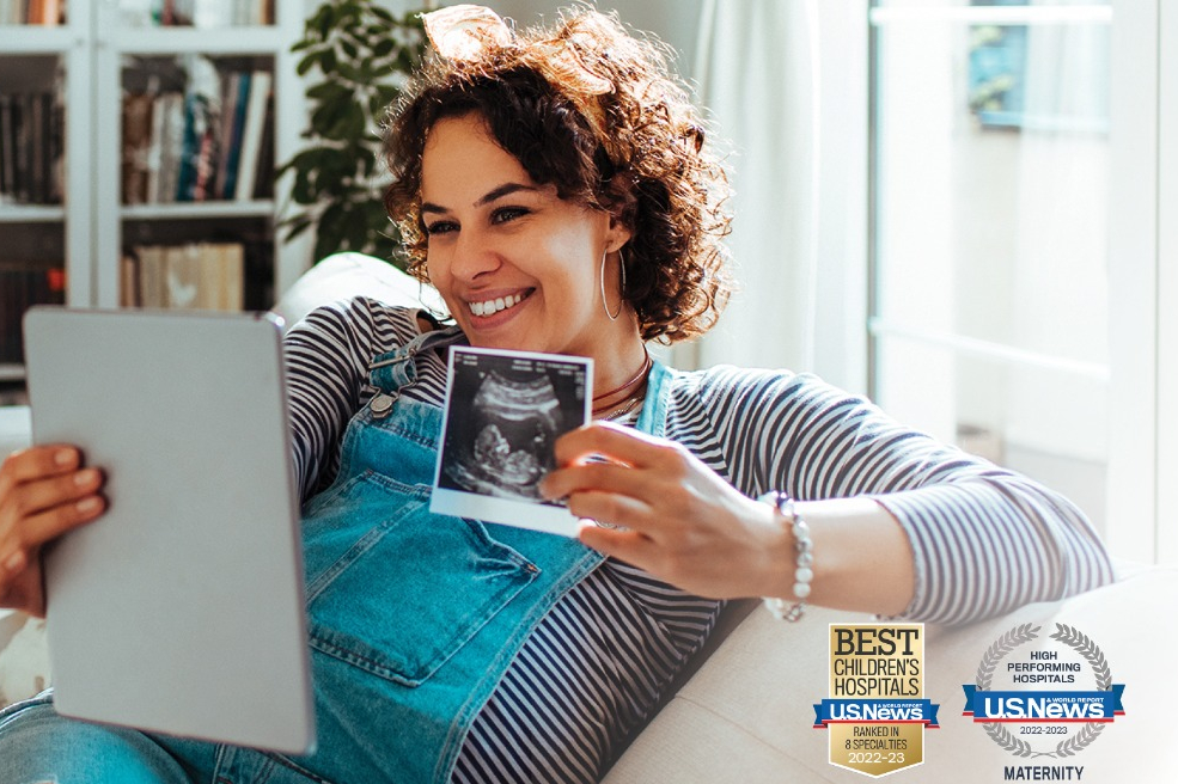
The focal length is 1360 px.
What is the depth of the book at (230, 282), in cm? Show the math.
Edge pixels: (229, 243), (233, 312)
Physical size ≈ 17.4 cm
Size in the image = √((233 - 229)² + (312 - 243)²) = 69 px
Distance from the camera = focal length × physical size / size in the image = 1360 × 17.4 / 69 = 343.0 cm
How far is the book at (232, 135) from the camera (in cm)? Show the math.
Edge pixels: (238, 71), (224, 198)
Physical size ≈ 31.7 cm
Size in the image = √((238 - 224)² + (198 - 71)²) = 128 px
Distance from the camera = focal length × physical size / size in the image = 1360 × 31.7 / 128 = 336.8 cm
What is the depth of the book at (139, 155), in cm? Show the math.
Edge pixels: (139, 93), (132, 204)
Physical size ≈ 27.2 cm
Size in the image = √((139 - 132)² + (204 - 93)²) = 111 px
Distance from the camera = focal length × physical size / size in the image = 1360 × 27.2 / 111 = 333.3 cm
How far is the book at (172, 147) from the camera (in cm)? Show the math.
Edge pixels: (176, 93), (168, 202)
Physical size ≈ 27.0 cm
Size in the image = √((176 - 168)² + (202 - 93)²) = 109 px
Distance from the camera = focal length × physical size / size in the image = 1360 × 27.0 / 109 = 336.9 cm
